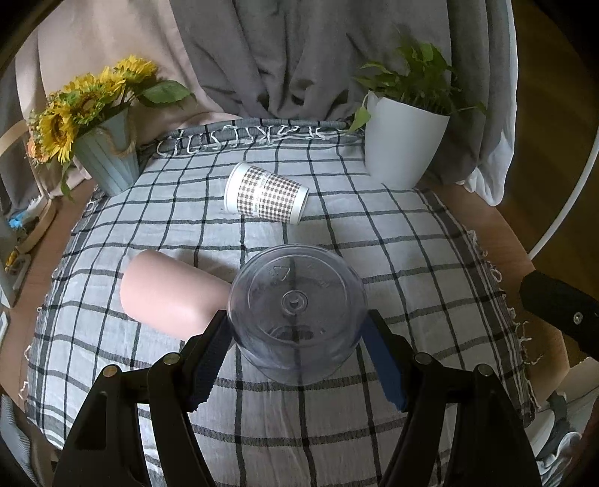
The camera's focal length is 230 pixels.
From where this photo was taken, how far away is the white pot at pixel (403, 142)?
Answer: About 29.1 cm
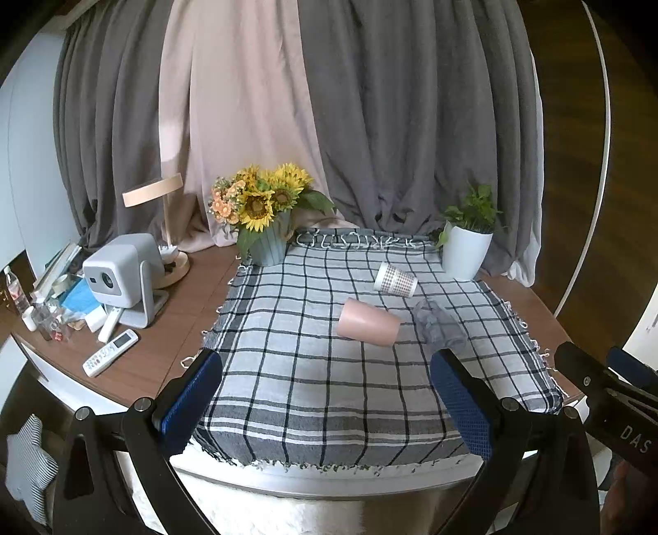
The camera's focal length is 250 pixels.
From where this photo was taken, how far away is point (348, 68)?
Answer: About 47.5 cm
